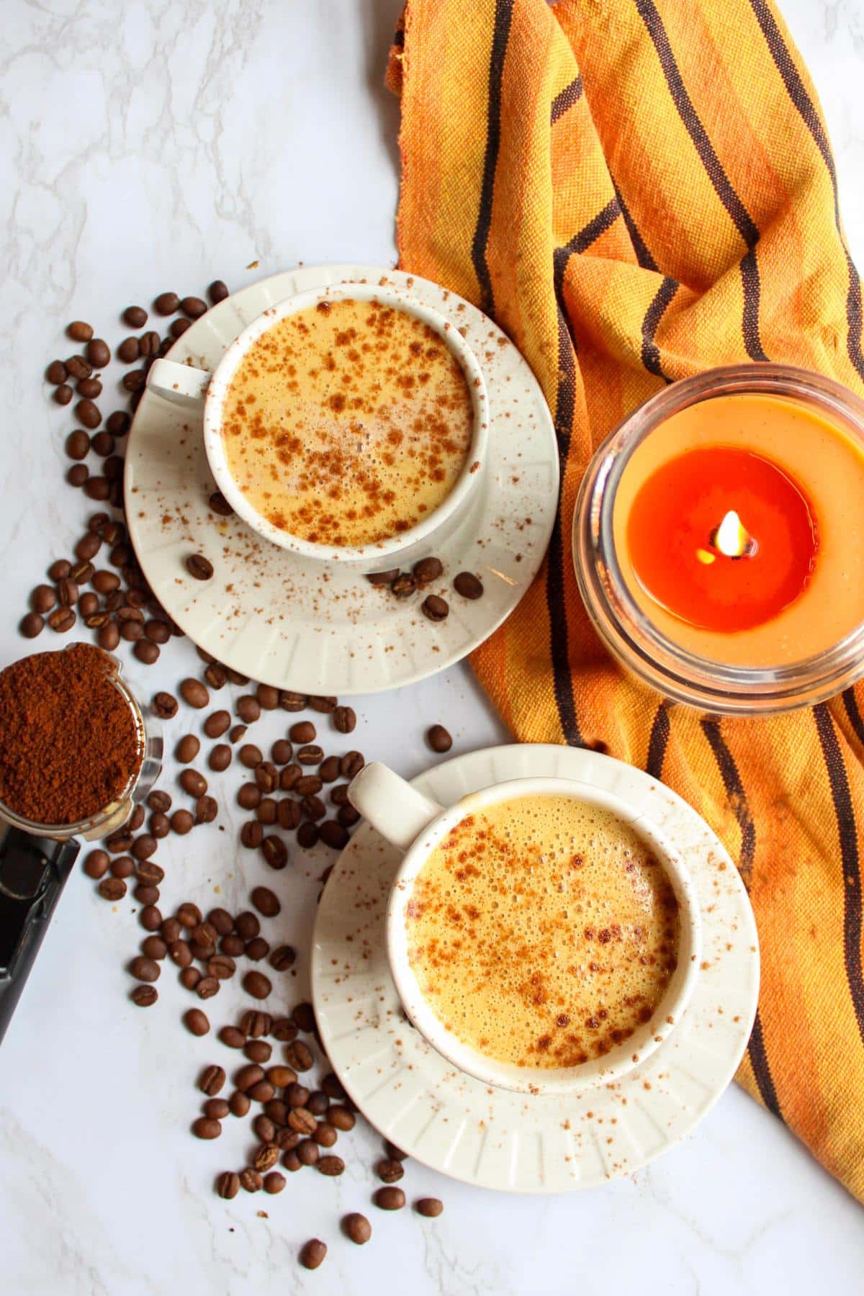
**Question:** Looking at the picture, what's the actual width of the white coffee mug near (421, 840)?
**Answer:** A gripper closing on the white coffee mug near (421, 840) needs an opening of about 9.8 cm.

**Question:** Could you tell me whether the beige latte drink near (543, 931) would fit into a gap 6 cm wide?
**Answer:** No.

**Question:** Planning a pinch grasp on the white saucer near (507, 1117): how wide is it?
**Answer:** Width-wise, the white saucer near (507, 1117) comes in at 15.4 cm.

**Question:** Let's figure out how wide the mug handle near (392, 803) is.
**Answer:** Width-wise, the mug handle near (392, 803) comes in at 1.8 cm.

